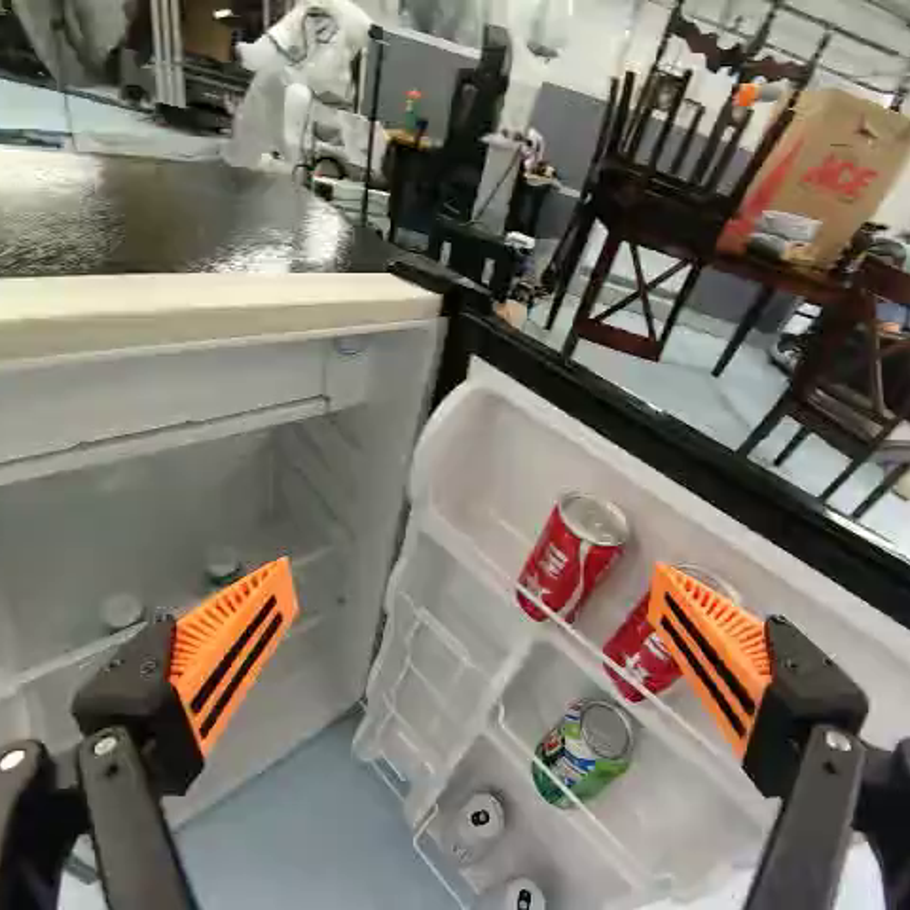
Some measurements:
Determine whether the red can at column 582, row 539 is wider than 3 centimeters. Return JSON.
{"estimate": true}
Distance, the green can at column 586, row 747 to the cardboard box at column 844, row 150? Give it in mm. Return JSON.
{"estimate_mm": 2511}
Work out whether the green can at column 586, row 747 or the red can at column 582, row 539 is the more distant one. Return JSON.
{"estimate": "green can"}
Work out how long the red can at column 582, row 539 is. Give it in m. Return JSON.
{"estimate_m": 0.103}
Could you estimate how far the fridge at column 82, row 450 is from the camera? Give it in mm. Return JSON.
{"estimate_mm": 350}
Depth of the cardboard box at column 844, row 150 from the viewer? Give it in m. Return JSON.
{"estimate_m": 1.787}
